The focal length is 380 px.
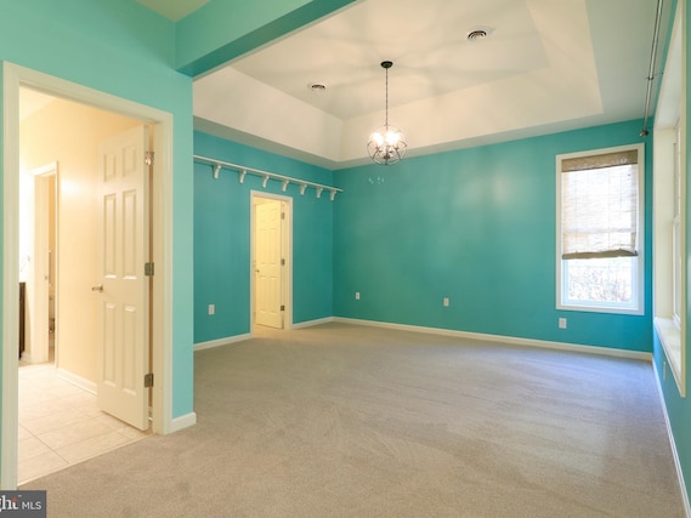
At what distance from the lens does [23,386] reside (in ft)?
11.7

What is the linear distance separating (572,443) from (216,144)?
4957mm

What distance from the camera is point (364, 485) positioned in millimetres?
1976

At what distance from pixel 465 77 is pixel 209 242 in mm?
3841

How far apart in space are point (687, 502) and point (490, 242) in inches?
154

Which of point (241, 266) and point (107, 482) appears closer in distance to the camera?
point (107, 482)

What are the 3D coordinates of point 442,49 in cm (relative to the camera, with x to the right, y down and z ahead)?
(100, -216, 393)

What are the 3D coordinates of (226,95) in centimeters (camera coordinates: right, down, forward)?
(-139, -192, 451)

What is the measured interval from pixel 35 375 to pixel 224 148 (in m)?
3.32

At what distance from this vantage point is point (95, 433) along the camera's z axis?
2.63 metres

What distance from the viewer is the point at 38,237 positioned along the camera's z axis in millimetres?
4391

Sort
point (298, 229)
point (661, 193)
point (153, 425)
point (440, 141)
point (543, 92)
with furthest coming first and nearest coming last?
point (298, 229), point (440, 141), point (543, 92), point (661, 193), point (153, 425)

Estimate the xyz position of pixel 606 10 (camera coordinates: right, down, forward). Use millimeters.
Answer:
(1684, -1605, 2450)

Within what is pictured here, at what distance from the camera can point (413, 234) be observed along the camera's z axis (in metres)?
6.06

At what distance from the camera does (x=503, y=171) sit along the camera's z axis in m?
5.23

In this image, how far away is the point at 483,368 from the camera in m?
4.03

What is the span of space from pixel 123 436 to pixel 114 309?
882 mm

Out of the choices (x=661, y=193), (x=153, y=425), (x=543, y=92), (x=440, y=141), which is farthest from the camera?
(x=440, y=141)

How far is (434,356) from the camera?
4.52 metres

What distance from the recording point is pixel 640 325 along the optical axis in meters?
4.36

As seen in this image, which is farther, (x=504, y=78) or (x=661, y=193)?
(x=504, y=78)

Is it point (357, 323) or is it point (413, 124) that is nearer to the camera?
point (413, 124)

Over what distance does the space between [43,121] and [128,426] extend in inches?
126
